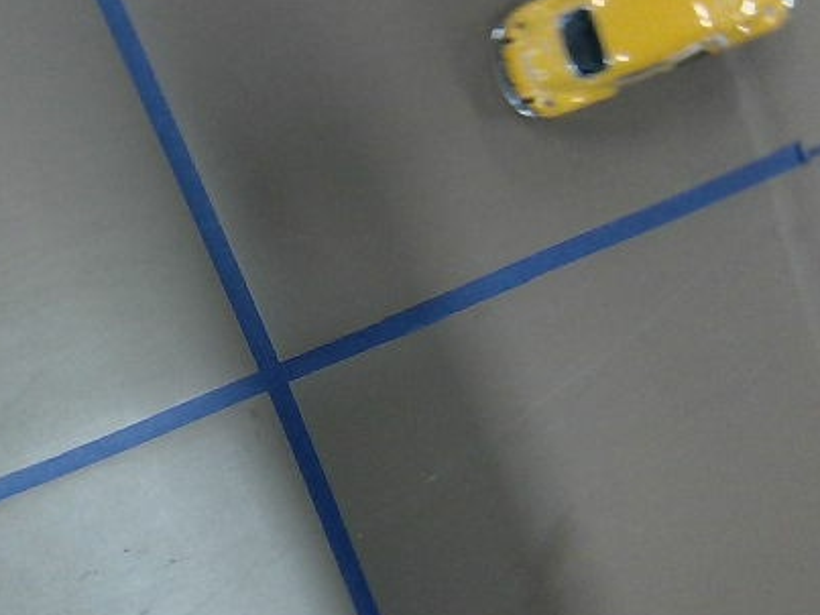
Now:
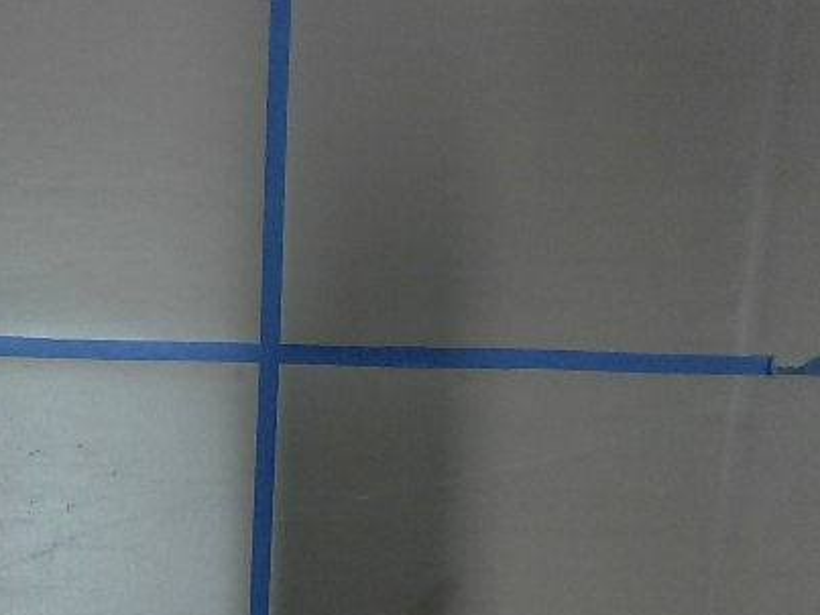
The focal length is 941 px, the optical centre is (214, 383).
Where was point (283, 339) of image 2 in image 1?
[281, 356]
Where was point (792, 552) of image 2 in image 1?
out of view
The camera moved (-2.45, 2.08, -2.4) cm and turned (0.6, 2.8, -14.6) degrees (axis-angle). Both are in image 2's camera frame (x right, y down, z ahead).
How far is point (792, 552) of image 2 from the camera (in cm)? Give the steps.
Same point in image 1: out of view, so can't triangulate
Estimated depth ≈ 49.6 cm
